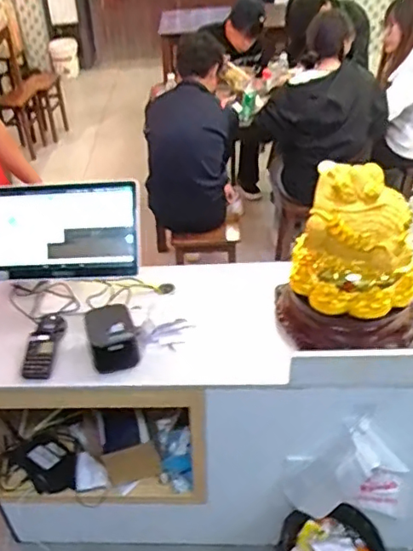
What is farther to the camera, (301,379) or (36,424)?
(36,424)

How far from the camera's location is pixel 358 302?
1.217 metres

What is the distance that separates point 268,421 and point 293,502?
0.993 ft

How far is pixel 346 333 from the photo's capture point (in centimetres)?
128.3

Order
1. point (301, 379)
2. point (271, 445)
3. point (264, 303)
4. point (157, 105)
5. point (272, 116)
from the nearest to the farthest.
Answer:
point (301, 379)
point (271, 445)
point (264, 303)
point (157, 105)
point (272, 116)

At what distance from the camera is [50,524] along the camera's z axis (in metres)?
1.619

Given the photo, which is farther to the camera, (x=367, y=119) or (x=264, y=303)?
(x=367, y=119)

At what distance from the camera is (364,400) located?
124.4 centimetres

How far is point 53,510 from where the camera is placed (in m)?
1.617

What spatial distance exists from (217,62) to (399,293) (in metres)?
1.661

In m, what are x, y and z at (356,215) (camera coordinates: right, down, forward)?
(0.302, -0.118, 1.189)

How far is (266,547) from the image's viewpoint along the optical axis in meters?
1.560

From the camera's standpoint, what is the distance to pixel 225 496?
4.953 ft

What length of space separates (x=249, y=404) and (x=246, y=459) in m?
0.217

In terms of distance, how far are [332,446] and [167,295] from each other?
560mm

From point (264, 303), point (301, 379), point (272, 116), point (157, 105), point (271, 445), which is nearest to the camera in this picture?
point (301, 379)

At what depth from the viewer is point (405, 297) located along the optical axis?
1.253m

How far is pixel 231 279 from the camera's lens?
5.229ft

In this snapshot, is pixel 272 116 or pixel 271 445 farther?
pixel 272 116

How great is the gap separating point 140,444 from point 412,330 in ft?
2.352

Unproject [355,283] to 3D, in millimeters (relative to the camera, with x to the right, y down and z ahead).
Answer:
(313, 20, 1219)

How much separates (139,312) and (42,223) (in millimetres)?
324

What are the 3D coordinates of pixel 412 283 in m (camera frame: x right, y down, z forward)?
(0.439, 0.021, 1.246)
